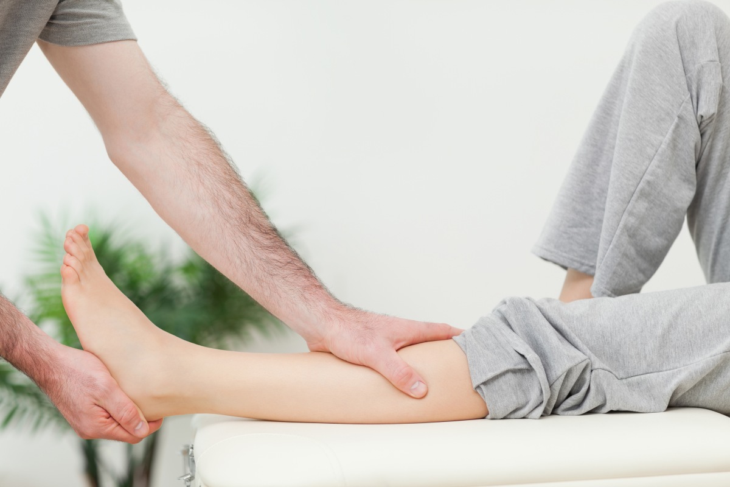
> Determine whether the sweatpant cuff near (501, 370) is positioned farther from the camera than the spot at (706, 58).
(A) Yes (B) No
B
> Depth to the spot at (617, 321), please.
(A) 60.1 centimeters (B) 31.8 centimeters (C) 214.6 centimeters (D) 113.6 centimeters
D
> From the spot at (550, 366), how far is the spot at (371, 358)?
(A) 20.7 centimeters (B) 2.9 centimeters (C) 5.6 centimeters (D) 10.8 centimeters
A
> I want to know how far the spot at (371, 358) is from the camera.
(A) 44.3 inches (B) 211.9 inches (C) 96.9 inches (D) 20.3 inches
A
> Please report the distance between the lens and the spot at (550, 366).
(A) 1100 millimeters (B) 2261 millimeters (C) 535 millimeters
A
